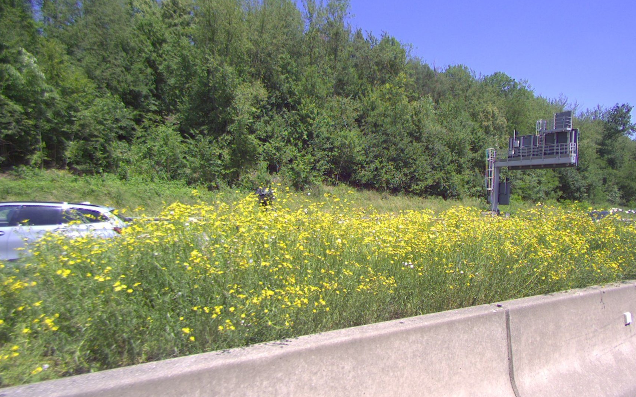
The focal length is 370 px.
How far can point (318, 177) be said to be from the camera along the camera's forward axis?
3426 centimetres

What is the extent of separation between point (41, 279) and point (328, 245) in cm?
697

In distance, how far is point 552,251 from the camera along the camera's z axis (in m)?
3.08

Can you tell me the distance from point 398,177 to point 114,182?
2707 cm

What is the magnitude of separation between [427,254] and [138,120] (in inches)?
1389

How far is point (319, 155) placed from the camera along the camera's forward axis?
37.1 m

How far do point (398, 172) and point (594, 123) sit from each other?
5388 cm

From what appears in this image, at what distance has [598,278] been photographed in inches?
129

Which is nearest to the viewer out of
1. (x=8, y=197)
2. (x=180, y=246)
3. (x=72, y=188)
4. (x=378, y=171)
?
(x=180, y=246)

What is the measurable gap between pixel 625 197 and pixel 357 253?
94.8m

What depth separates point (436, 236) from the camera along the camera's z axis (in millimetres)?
2834

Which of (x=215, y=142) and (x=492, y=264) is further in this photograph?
(x=215, y=142)

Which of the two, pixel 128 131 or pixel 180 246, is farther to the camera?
pixel 128 131

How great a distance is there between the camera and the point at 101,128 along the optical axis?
26296 millimetres

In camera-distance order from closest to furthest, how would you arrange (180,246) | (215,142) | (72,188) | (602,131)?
(180,246)
(72,188)
(215,142)
(602,131)

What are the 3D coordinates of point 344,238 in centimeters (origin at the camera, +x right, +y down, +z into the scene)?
(18, 26, 243)

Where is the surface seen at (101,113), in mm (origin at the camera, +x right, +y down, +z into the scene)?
(-15625, -5892, 27279)

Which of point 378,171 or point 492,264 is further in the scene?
point 378,171

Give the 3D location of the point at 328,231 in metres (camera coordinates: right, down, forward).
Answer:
(0.08, 0.21, 2.45)

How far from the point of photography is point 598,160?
75.1 m

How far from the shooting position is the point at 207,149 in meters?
29.6

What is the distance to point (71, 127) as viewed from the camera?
26.1 m

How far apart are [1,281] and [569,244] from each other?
28.4 ft
